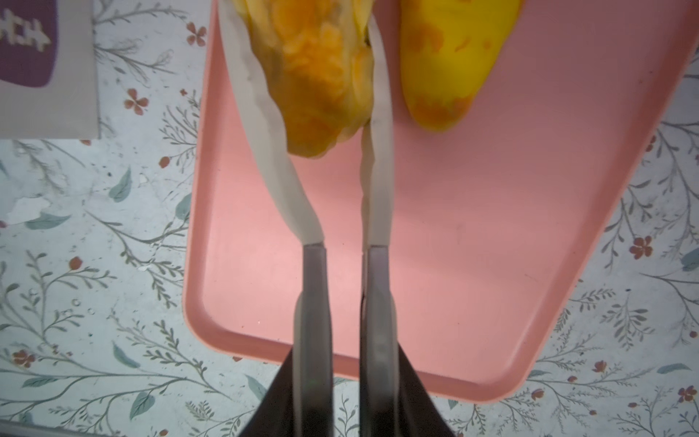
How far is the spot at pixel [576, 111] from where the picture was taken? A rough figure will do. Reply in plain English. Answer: Close to 157 millimetres.
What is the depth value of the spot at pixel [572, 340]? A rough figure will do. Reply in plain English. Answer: About 206 millimetres.
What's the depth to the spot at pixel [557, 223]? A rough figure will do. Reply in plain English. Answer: Looks like 176 millimetres.
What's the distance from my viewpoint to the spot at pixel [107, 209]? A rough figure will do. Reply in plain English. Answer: Somewhere near 167 millimetres.
